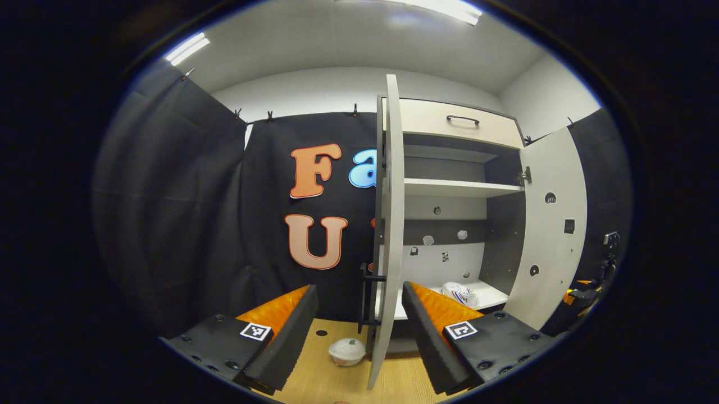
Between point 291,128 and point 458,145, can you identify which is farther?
point 291,128

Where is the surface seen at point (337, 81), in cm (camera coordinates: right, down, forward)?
(-16.3, -102.5, 103.9)

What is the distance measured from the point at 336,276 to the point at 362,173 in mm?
597

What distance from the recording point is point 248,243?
78.9 cm

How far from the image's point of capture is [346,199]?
0.83 metres

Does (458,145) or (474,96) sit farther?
(474,96)

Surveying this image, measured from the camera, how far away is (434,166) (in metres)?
0.72

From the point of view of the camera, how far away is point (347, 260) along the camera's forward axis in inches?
32.34

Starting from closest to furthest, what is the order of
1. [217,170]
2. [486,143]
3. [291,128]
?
[486,143], [217,170], [291,128]

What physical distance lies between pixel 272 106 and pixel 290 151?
0.58 meters

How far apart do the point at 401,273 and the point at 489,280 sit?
1.348ft

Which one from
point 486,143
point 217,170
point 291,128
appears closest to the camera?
point 486,143

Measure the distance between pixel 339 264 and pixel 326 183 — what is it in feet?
1.47

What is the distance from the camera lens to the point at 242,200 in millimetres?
819

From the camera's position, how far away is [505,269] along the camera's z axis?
18.87 inches

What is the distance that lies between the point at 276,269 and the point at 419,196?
83.7cm

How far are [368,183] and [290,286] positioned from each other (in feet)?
2.47

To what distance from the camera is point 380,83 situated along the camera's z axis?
3.379ft

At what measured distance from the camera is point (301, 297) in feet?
0.38

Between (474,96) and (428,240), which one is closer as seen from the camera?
(428,240)

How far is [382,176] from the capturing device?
0.46 meters

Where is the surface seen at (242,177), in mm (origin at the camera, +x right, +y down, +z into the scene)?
(-653, -165, 842)

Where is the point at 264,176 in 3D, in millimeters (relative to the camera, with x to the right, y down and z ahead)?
(-509, -163, 865)
